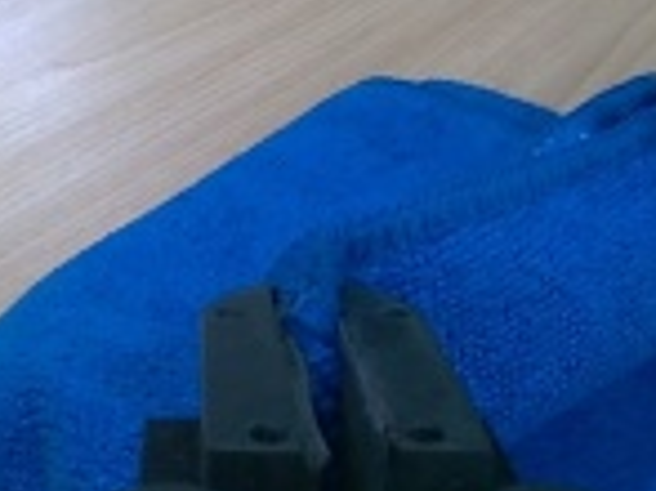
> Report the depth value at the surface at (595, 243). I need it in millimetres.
134 millimetres
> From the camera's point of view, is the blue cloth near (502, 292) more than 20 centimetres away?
no
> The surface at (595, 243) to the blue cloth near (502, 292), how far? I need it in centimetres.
1.9 centimetres
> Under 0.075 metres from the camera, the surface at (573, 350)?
no
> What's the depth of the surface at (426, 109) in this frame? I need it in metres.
0.245 metres
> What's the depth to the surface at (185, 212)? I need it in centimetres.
21.0 centimetres
